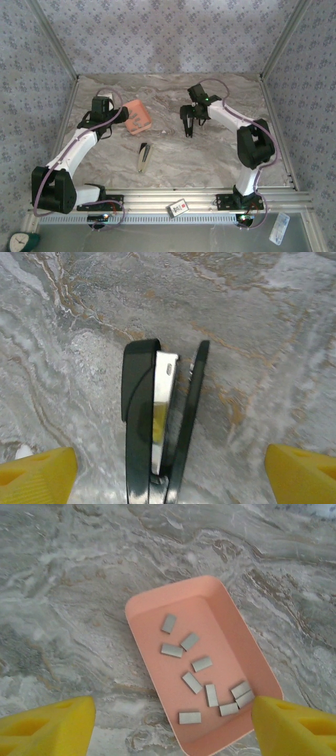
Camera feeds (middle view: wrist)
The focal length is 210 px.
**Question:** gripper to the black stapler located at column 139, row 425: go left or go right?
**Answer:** left

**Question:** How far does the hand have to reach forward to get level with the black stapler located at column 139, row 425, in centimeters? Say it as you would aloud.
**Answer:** five centimetres

